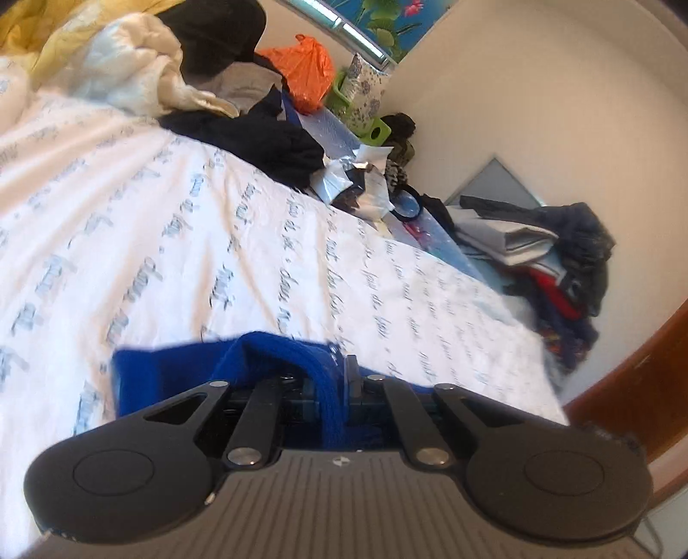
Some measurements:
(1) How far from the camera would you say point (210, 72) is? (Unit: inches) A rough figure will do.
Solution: Around 20 inches.
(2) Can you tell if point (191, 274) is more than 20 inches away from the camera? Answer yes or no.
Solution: No.
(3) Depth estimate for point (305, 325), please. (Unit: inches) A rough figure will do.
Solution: Approximately 12 inches.
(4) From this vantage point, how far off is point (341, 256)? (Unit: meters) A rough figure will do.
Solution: It's roughly 0.43 meters from the lens.
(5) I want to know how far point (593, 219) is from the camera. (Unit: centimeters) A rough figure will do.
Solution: Somewhere near 146 centimeters.
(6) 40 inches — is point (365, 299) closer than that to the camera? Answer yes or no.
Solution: Yes.
